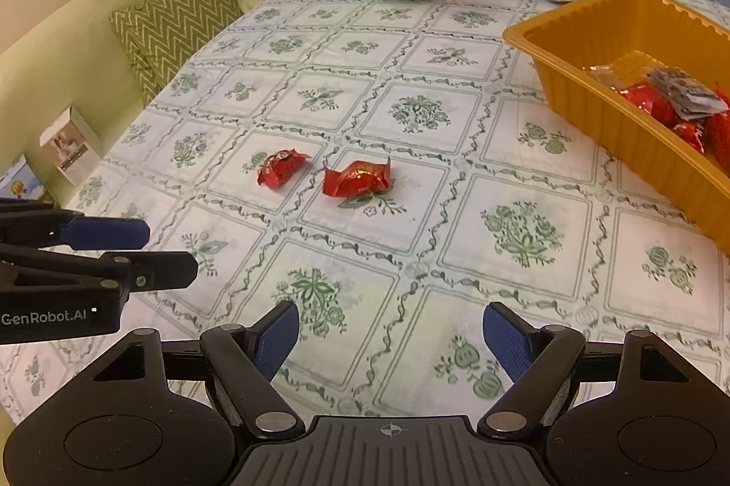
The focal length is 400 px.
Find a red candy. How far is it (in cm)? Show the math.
Position in the image: (363, 176)
Edge pixels: (323, 180), (390, 176)
Apparent span = √((390 - 323)² + (180 - 176)²) = 67 px
Real span ≈ 4.5 cm
Distance from the camera = focal length × real span / apparent span = 400 × 4.5 / 67 = 26.9 cm
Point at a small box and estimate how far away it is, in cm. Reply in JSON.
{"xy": [68, 143], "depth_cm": 84.1}
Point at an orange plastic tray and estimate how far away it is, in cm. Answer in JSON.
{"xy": [629, 27], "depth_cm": 30.2}
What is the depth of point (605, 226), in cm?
21.8
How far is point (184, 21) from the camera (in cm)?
96.5
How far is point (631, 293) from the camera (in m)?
0.189
